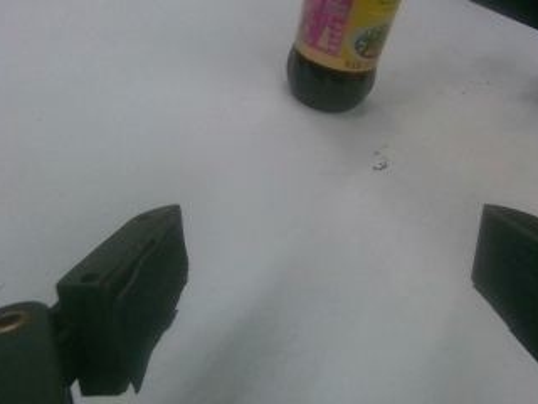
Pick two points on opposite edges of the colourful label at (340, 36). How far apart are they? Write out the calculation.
Actual span: about 5.6 cm
Endpoints: (298, 36), (385, 36)
Span in the image = 385 - 298 = 87 px
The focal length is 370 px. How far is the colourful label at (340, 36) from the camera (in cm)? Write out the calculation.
Distance from the camera = focal length * actual span / span in the image = 370 * 5.6 / 87 = 23.8 cm
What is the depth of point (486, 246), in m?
0.09
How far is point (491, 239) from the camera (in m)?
0.09
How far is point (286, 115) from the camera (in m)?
0.26
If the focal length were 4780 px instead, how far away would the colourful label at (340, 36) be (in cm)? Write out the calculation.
Distance from the camera = focal length * actual span / span in the image = 4780 * 5.6 / 87 = 307.7 cm
